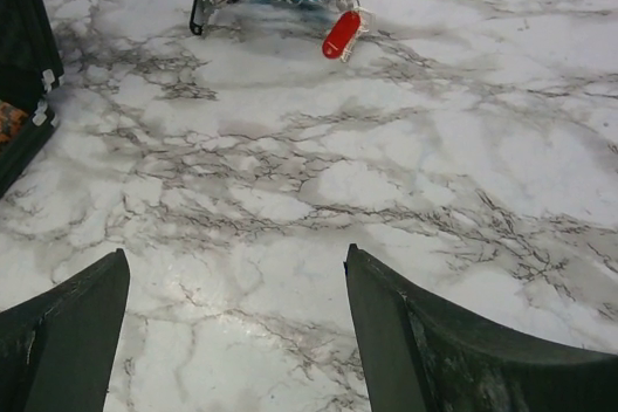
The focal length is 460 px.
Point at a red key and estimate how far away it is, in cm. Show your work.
Location: (347, 27)
Endpoints: (326, 57), (356, 12)
Apparent size = √((356 − 326)² + (57 − 12)²) = 54 px
True size ≈ 5.0 cm
Depth = focal length × true size ÷ apparent size = 460 × 5.0 ÷ 54 = 42.6 cm
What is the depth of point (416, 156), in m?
0.380
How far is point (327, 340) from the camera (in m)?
0.326
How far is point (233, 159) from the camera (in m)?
0.424
